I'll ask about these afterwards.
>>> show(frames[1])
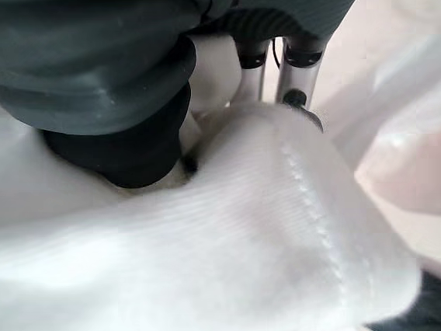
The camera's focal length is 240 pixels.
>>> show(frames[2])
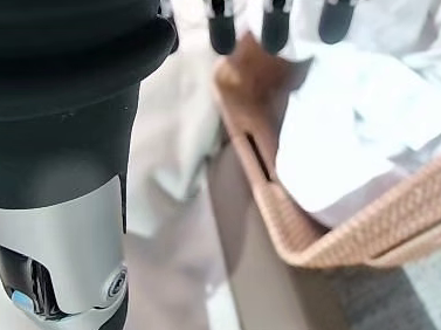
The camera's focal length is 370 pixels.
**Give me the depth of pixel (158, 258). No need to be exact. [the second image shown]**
Maybe 40 cm.

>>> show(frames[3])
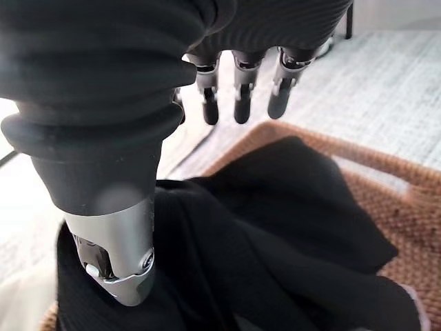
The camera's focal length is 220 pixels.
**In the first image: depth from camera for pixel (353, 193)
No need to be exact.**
I'd say 8 cm.

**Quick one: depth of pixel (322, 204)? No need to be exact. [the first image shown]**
It's roughly 7 cm from the lens.

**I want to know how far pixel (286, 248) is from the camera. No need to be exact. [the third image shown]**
The depth is 16 cm.

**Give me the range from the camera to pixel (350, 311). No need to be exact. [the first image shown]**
It's 7 cm away.

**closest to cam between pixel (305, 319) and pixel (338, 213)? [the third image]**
It's pixel (305, 319).

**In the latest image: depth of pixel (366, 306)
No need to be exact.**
Pixel (366, 306) sits about 13 cm away.

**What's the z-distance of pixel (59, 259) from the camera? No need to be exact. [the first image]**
I'd estimate 6 cm.

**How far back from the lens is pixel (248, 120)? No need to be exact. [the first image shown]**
Somewhere near 8 cm.

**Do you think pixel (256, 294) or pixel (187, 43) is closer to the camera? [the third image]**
Pixel (187, 43) is nearer.

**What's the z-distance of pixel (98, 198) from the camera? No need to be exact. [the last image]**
6 cm or so.

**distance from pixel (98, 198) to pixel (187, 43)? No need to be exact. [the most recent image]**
~5 cm

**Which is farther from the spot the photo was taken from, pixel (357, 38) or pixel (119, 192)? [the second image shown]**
That would be pixel (357, 38).

